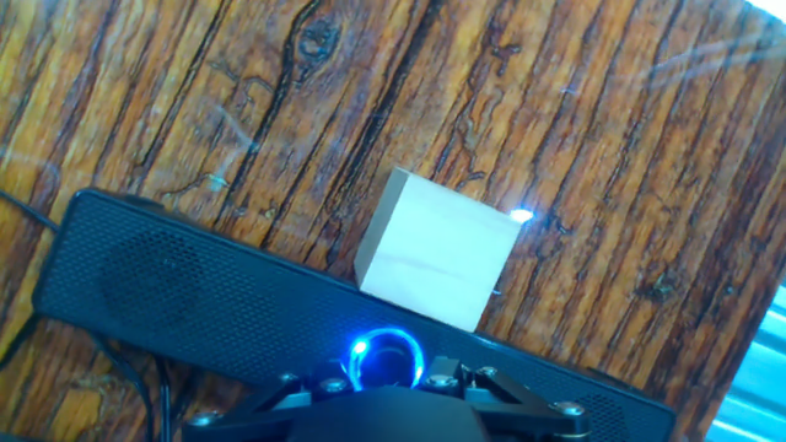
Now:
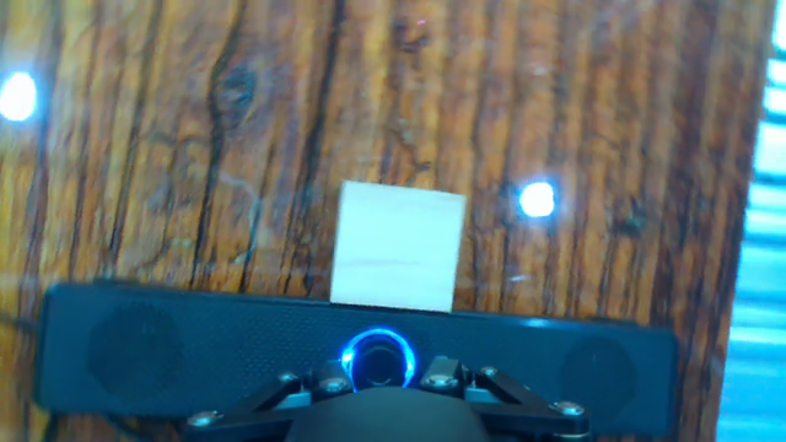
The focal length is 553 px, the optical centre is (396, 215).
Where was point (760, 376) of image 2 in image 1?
out of view
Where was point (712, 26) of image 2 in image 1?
out of view
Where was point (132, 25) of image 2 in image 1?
out of view
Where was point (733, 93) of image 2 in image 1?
out of view
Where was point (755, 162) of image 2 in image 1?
out of view
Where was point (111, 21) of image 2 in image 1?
out of view
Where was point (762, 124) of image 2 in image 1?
out of view
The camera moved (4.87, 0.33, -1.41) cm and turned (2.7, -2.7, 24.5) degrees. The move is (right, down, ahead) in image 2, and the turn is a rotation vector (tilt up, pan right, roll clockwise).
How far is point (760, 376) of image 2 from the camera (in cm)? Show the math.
Match in image 1: out of view, so can't triangulate
Depth by eye: about 36.7 cm
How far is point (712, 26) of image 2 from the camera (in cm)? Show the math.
Match in image 1: out of view, so can't triangulate
Depth by eye: about 34.8 cm
